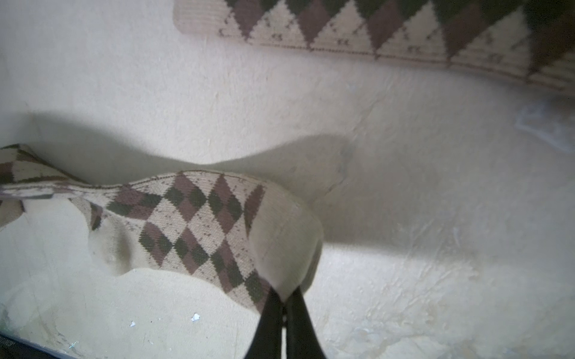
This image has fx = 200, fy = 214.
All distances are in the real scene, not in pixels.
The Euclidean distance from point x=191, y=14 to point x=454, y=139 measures 13.6 cm.
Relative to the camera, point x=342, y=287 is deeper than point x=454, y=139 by 3.6 cm.
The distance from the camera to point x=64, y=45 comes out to 12.5 cm.
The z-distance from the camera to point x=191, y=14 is 10.0 cm.
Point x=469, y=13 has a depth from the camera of 7.4 cm.
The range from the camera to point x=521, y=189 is 8.8 cm.
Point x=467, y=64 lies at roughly 7.9 cm from the camera.
